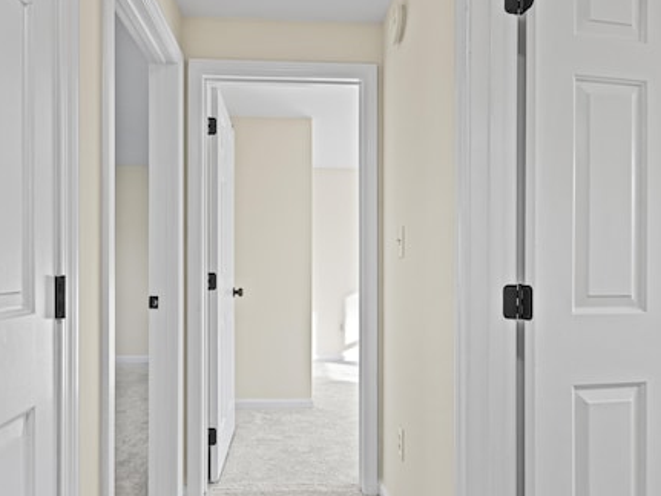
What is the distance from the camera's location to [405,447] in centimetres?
232

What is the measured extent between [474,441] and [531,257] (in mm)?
506

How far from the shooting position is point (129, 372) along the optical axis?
6.13m

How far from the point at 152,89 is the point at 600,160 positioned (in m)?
1.96

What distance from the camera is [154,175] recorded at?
2650mm

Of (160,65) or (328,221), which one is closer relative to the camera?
(160,65)

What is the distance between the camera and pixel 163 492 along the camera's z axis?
2588 millimetres

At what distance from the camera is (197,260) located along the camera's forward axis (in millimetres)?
2767

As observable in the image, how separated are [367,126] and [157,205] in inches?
42.0

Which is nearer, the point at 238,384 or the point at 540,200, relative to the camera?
the point at 540,200

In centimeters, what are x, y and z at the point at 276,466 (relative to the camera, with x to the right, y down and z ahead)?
(-30, 122, 320)

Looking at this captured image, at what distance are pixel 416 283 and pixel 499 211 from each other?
675 millimetres

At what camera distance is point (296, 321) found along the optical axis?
15.1 feet

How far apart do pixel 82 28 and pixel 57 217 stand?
0.50m

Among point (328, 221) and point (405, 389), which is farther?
point (328, 221)

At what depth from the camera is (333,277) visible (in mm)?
6957

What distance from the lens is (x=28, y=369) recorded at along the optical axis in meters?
1.15

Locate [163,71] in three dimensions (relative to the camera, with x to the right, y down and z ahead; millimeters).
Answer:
(-764, -802, 2672)

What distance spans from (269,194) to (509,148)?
3227 mm

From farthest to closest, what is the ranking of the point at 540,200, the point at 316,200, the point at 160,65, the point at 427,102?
the point at 316,200 → the point at 160,65 → the point at 427,102 → the point at 540,200

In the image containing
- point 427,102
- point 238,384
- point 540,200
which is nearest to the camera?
point 540,200

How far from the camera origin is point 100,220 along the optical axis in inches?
61.9

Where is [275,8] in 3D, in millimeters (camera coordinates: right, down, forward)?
(-256, -1101, 2731)
